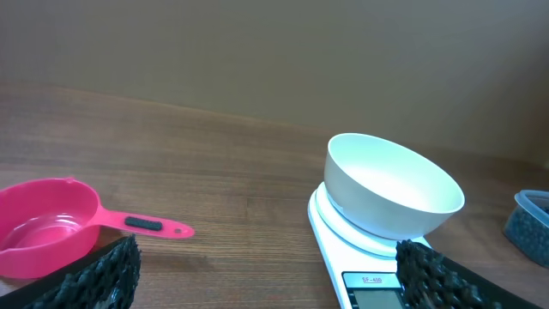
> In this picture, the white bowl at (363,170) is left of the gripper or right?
Right
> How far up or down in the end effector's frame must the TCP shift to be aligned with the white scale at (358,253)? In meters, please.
0.165 m down
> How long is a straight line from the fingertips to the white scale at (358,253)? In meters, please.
0.250 m
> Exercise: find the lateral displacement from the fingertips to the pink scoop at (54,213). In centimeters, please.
22.1 cm to the left
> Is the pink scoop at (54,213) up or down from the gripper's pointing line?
Down
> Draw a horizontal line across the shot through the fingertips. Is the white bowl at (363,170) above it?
Yes
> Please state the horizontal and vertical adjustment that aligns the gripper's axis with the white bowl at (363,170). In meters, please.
0.131 m to the right, 0.130 m down
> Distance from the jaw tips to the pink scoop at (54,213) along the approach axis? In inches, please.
5.9 in
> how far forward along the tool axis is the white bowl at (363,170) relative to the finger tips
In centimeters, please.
29.2 cm
